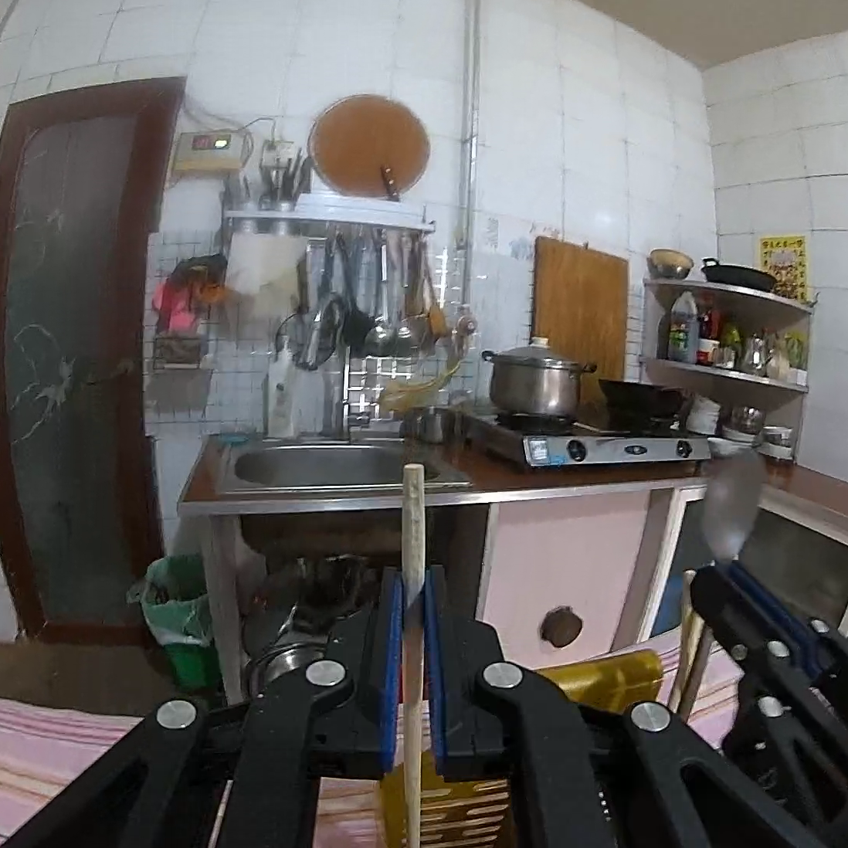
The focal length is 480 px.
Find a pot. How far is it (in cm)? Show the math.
Pixel: (535, 383)
Edge pixels: (491, 374), (580, 380)
Span in the image = sqrt((580 - 491)^2 + (380 - 374)^2) = 89 px
Real span: about 23.2 cm
Distance from the camera = focal length * real span / span in the image = 480 * 23.2 / 89 = 125.1 cm
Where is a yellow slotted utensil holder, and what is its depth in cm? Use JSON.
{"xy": [473, 823], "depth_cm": 17.9}
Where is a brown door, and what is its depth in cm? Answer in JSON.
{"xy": [64, 360], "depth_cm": 113.2}
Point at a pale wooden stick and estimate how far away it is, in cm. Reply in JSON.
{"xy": [412, 530], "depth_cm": 12.8}
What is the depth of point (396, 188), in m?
1.276
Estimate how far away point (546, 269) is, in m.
1.492
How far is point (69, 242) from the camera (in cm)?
103.8
